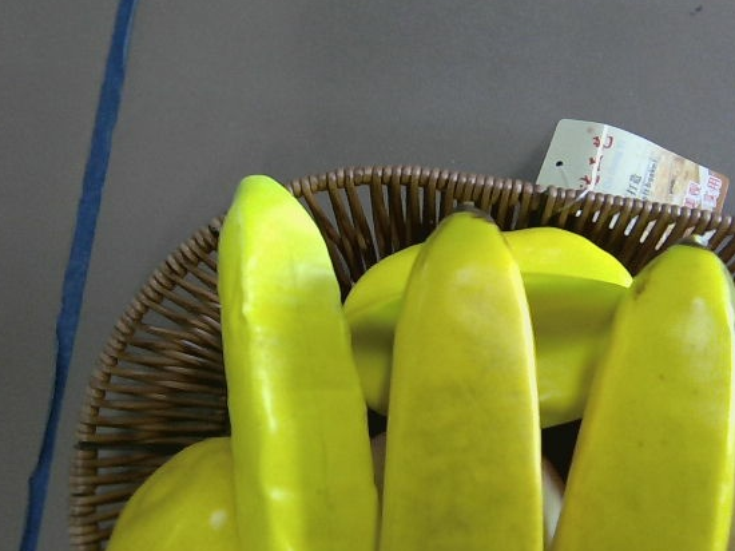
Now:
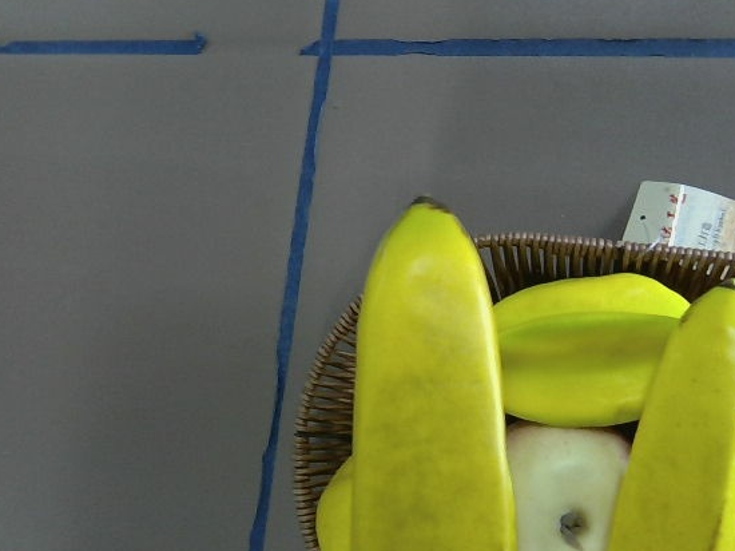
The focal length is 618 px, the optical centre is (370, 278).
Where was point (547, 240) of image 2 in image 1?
[447, 178]
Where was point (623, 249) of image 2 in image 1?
[546, 195]
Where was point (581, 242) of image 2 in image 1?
[493, 184]
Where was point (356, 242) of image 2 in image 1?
[179, 181]
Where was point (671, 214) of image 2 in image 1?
[594, 161]
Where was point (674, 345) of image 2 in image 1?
[626, 321]
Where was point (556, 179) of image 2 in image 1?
[450, 112]
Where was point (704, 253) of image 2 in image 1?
[648, 206]
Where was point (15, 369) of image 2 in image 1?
out of view
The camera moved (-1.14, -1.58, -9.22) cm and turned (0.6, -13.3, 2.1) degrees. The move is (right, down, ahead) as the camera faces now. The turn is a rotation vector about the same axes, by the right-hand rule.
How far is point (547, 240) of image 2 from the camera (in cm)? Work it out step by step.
Same point in image 1: (447, 178)
Lens distortion: small
Corrected for the turn = (447, 178) rotated by (-0.6, 13.3, -2.1) degrees = (596, 173)
Disparity in y = 173 - 240 = -67 px
Pixels from centre = 173 - 278 = -105 px
Depth = (focal length · move down - pixels from centre · move ahead) / disparity = (618 · (-1.58) - (-105) · (-9.22)) / (-67) = (-976.44 - 968.1) / (-67) = -1944.54 / (-67) = 29.0 cm
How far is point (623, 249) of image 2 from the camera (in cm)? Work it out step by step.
Same point in image 1: (546, 195)
Lens distortion: small
Corrected for the turn = (546, 195) rotated by (-0.6, 13.3, -2.1) degrees = (711, 184)
Disparity in x = 711 - 623 = 88 px
Pixels from centre = 711 - 370 = 341 px
Depth = (focal length · move right - pixels from centre · move ahead) / disparity = (618 · (-1.14) - 341 · (-9.22)) / 88 = (-704.52 - (-3144.02)) / 88 = 2439.5 / 88 = 27.7 cm
